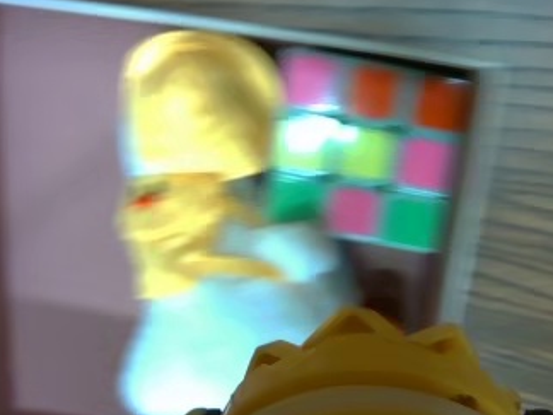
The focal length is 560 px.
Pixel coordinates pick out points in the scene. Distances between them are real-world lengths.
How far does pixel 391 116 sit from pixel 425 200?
0.093 ft

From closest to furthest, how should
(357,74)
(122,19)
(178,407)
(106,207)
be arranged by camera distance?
(357,74), (178,407), (122,19), (106,207)

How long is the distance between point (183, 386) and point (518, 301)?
0.469 feet

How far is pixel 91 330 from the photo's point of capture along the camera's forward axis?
10.83 inches

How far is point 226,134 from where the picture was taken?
0.608 feet

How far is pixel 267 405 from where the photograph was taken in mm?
76

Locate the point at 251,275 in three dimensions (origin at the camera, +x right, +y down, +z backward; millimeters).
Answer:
(-7, 22, -180)

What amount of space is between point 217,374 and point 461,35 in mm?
154

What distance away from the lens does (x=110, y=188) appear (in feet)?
0.838

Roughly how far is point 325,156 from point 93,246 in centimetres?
13.6

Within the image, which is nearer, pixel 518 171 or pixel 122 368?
pixel 518 171

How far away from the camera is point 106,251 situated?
0.863 feet

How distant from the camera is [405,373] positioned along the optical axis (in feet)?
0.235

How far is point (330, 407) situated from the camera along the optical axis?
0.070m

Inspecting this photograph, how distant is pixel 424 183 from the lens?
0.558 ft

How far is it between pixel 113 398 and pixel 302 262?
0.156 metres

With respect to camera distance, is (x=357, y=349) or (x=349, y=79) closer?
(x=357, y=349)

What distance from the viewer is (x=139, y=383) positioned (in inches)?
7.48

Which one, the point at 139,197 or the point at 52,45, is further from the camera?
the point at 52,45

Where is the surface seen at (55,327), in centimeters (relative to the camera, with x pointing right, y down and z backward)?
(-10.3, 5.7, -27.9)

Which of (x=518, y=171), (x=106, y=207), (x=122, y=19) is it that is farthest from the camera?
(x=106, y=207)

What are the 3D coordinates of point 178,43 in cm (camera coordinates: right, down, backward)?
(-3.0, -5.1, -18.3)

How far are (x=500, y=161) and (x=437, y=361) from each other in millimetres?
163
